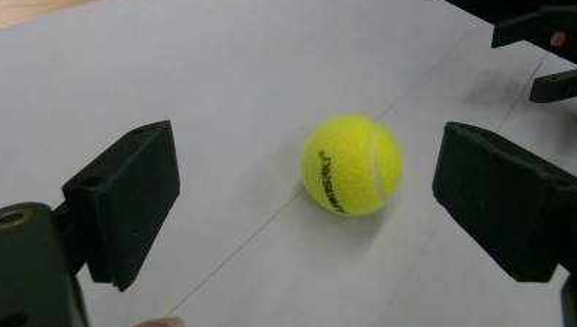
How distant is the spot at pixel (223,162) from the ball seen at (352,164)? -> Around 10cm
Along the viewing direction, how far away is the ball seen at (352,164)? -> Around 18cm
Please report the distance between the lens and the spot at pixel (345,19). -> Around 39cm
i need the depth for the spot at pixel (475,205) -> Around 8cm
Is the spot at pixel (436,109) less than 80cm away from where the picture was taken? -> Yes
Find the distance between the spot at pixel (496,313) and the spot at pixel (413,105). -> Around 19cm
